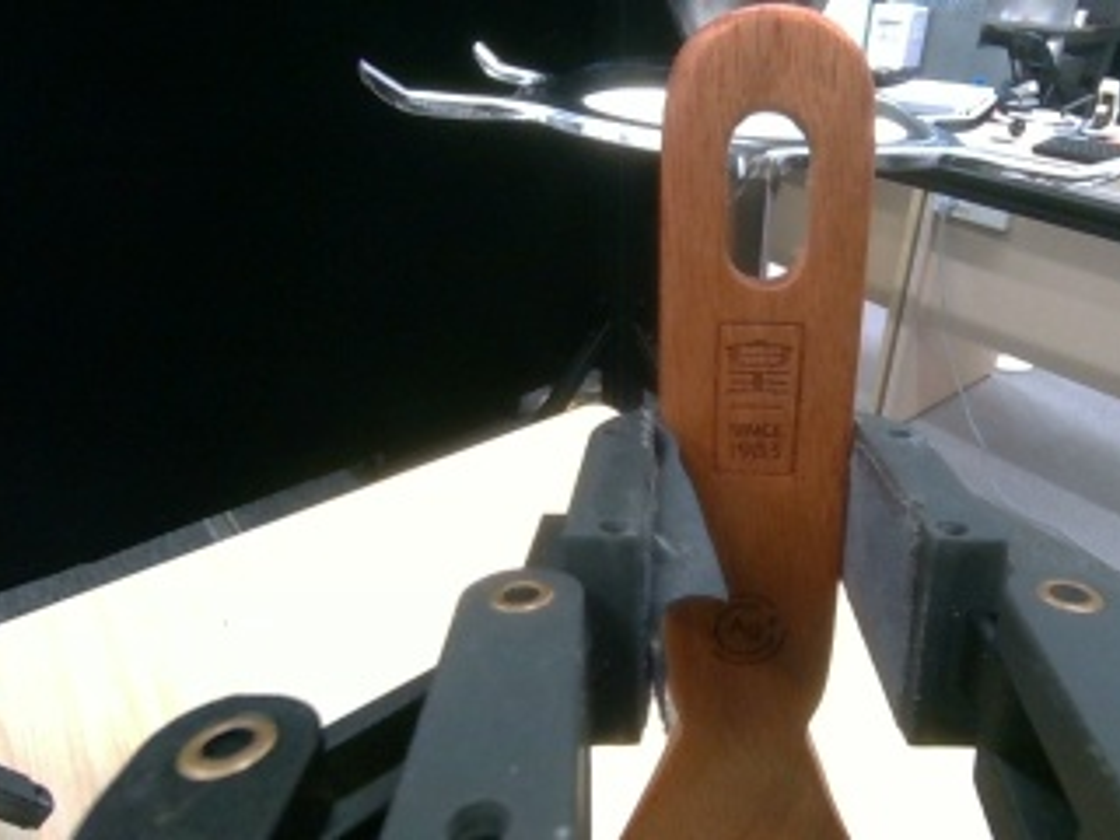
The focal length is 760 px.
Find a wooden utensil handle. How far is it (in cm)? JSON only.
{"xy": [757, 337], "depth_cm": 9.4}
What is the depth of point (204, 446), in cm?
95.6
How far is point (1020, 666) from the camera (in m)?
0.066
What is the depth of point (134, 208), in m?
0.810
